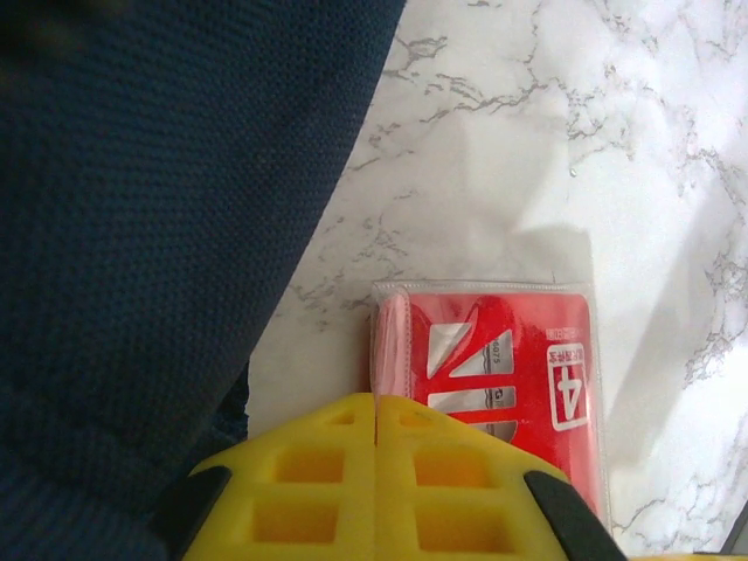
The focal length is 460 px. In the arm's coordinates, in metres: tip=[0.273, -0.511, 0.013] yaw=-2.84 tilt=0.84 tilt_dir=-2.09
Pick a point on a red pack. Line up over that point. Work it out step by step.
Red pack: at (503, 361)
Going straight down, the gripper lands at: (371, 418)
Gap right in the image ≈ 0.037 m
Gap up in the image ≈ 0.009 m
Image right, in the arm's axes = (cos(yaw), sin(yaw)) = (cos(-2.84), sin(-2.84)) = (-0.955, -0.297)
Image up, in the arm's axes = (-sin(yaw), cos(yaw)) = (0.297, -0.955)
Move = gap right * image right + gap up * image up = 0.037 * (-0.955, -0.297) + 0.009 * (0.297, -0.955) = (-0.033, -0.020) m
Goal = tip + move = (0.273, -0.511) + (-0.033, -0.020) = (0.240, -0.531) m
Length of the move = sqrt((-0.033)^2 + (-0.020)^2) = 0.039 m
Lined up before moving (within 0.02 m)? 0.039 >= 0.02, so no
